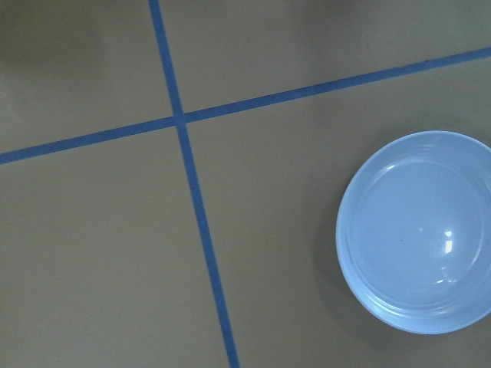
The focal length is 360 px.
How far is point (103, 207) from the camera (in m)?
0.35
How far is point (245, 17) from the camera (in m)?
0.36
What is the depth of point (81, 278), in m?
0.34
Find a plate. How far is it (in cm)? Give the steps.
Pixel: (413, 226)
Edges: (413, 134), (413, 332)
Size in pixels = 332 - 134 = 198 px
Actual size: about 19.2 cm
Distance = focal length * actual size / size in pixels = 360 * 19.2 / 198 = 34.9 cm
